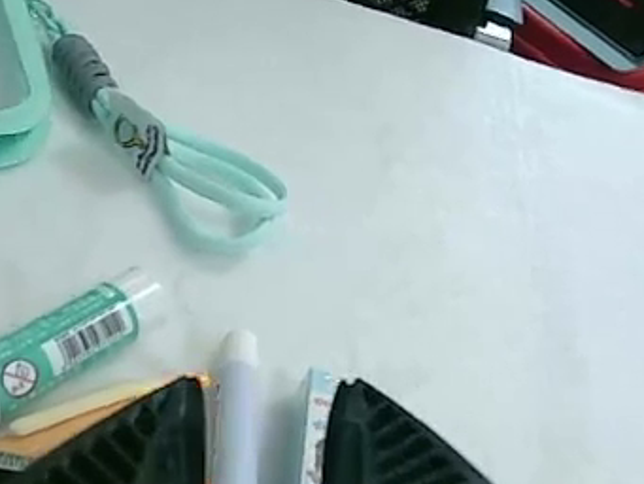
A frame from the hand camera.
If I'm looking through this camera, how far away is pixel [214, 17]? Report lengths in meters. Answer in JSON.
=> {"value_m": 0.40}
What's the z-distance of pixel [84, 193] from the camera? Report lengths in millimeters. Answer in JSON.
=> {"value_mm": 290}
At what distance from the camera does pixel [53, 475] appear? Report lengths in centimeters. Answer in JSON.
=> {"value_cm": 11}
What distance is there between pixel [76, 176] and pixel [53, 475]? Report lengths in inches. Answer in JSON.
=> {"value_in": 8}
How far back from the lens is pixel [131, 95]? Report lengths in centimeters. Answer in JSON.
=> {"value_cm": 34}
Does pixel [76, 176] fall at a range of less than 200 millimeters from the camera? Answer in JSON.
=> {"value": false}
